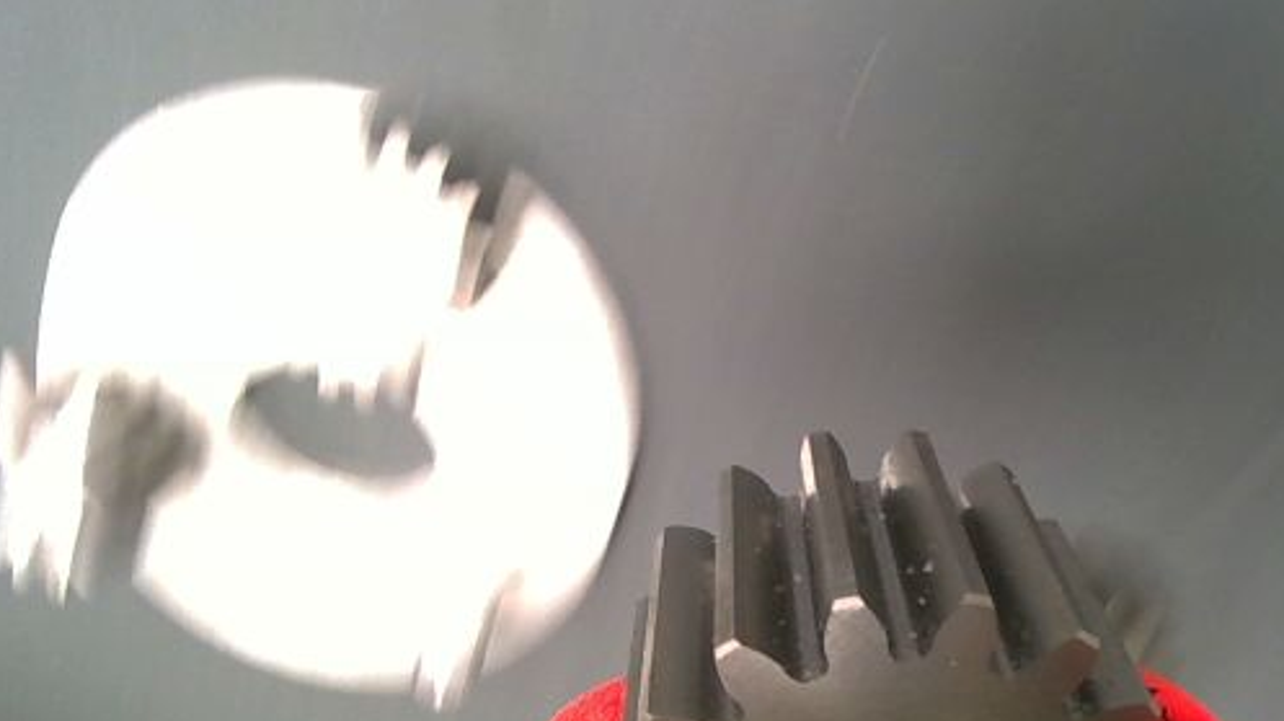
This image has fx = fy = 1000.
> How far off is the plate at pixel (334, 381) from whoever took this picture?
8.8 in
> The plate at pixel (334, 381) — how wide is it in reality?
5.2 in
